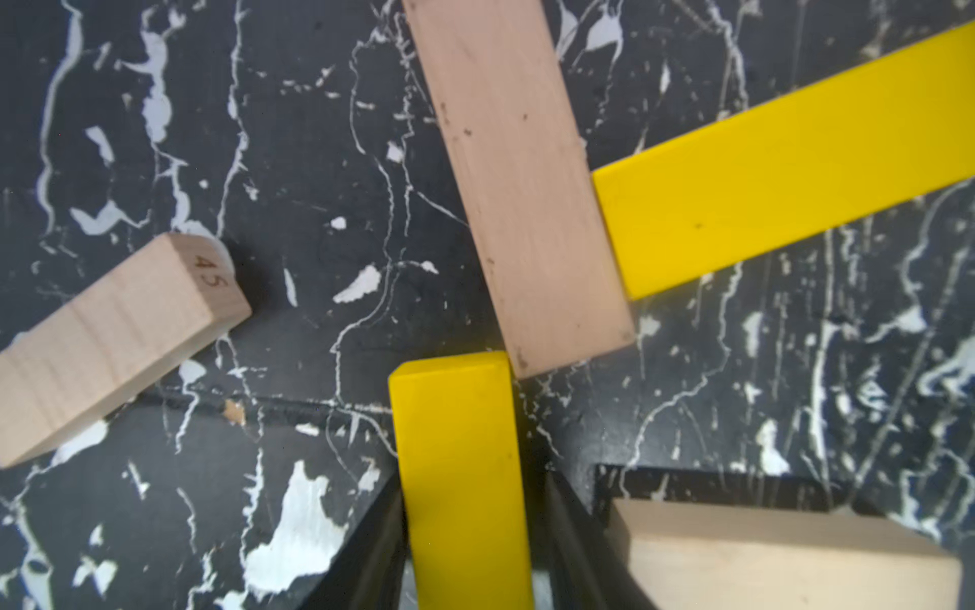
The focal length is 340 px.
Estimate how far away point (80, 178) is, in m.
0.098
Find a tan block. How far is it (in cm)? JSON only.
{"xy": [522, 184], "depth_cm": 7.4}
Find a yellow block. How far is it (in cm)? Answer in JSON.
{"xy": [463, 449], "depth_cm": 7.8}
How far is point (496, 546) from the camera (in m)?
0.080
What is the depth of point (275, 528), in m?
0.102
